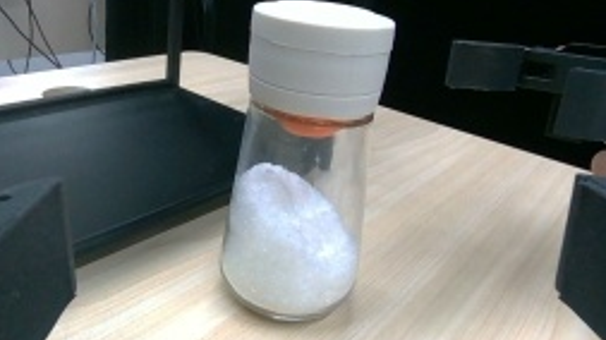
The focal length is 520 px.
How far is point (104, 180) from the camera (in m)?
0.340
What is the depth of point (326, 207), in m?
0.225
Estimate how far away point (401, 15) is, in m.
1.169
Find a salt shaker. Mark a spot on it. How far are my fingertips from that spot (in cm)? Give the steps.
Where the fingertips would meet: pixel (317, 191), depth ≈ 11.4 cm
Salt shaker: pixel (319, 44), depth ≈ 18.8 cm
Ahead = object depth - fingertip depth = 18.8 - 11.4 = 7.4 cm
Right of the fingertips ≈ 0.7 cm
Down from the fingertips ≈ -4.8 cm
Total distance = √(ahead² + right² + down²) = √(7.4² + 0.7² + (-4.8)²) = 8.8 cm
